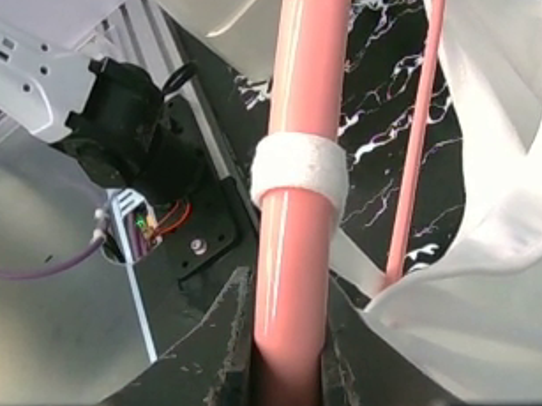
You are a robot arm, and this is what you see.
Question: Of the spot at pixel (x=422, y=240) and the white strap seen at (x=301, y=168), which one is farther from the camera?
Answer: the spot at pixel (x=422, y=240)

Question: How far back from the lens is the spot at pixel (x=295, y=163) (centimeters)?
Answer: ~9.9 centimeters

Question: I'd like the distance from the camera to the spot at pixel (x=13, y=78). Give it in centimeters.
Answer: ~48.5 centimeters

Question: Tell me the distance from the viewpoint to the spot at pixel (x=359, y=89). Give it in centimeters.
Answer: ~58.6 centimeters

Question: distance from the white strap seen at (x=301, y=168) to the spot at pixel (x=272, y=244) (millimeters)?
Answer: ~12 millimeters

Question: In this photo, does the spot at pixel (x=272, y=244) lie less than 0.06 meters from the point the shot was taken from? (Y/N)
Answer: N

